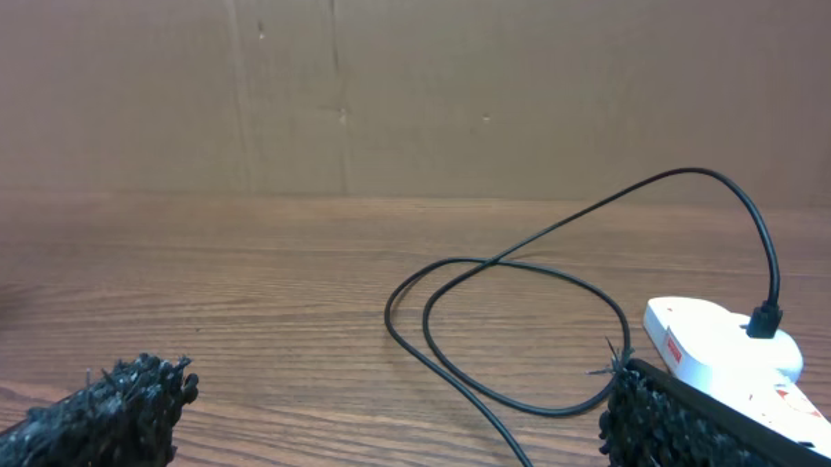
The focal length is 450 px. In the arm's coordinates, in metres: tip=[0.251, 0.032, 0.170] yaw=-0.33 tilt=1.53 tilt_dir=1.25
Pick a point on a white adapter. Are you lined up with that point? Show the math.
White adapter: pixel (742, 368)
Where the gripper would land if lowered straight down: below the image
Error right in the image ≈ 0.200 m
Error up in the image ≈ 0.131 m
Image right, in the arm's axes = (cos(yaw), sin(yaw)) = (cos(-0.33), sin(-0.33)) = (0.946, -0.324)
Image up, in the arm's axes = (-sin(yaw), cos(yaw)) = (0.324, 0.946)
Move = error right × image right + error up × image up = 0.200 × (0.946, -0.324) + 0.131 × (0.324, 0.946) = (0.232, 0.059) m
Goal = tip + move = (0.251, 0.032) + (0.232, 0.059) = (0.483, 0.091) m
Distance to move = √(0.232² + 0.059²) = 0.239 m
Lined up (within 0.02 m)? 0.239 ≥ 0.02, so no
